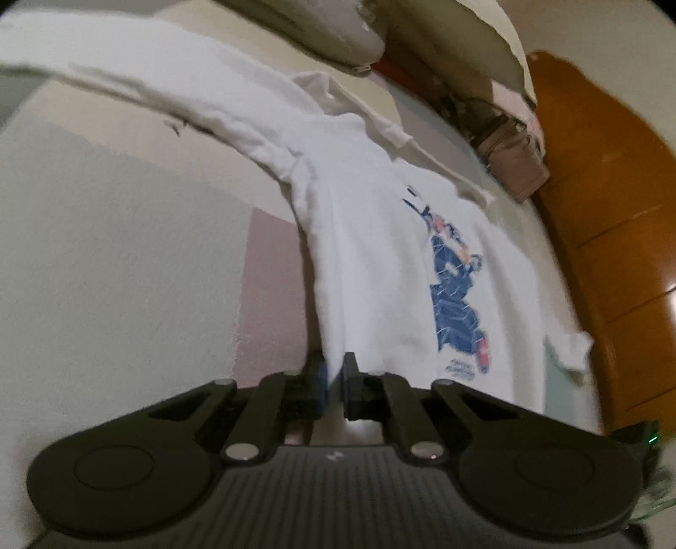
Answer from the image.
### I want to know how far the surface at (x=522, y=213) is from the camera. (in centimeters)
About 71.0 cm.

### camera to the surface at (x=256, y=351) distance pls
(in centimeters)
It's roughly 13.5 cm from the lens.

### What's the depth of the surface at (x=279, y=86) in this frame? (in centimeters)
Close to 22.1 cm.

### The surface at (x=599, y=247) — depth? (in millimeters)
The depth is 708 mm.

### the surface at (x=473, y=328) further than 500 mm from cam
No

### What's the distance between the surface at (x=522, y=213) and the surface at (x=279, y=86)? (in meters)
Close to 0.727 m.

